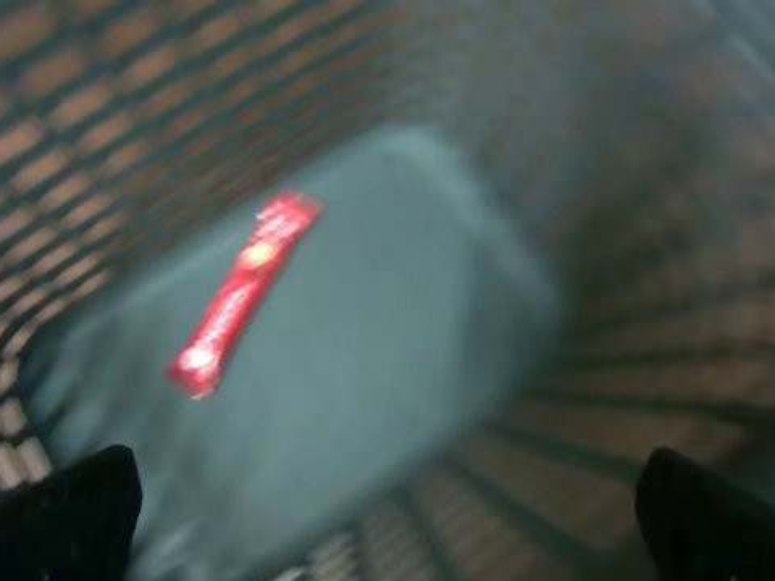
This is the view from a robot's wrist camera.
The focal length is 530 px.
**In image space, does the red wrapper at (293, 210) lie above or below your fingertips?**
Above.

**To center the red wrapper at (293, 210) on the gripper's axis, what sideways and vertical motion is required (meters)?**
Left 0.068 m, then down 0.047 m.

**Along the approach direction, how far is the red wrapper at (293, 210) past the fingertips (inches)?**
Approx. 12.2 in.

